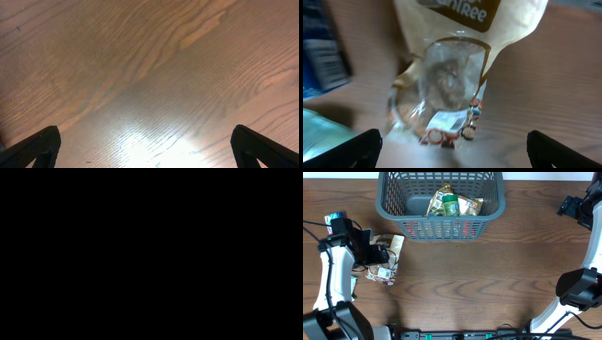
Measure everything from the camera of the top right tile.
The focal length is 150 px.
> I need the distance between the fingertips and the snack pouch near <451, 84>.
8.4 centimeters
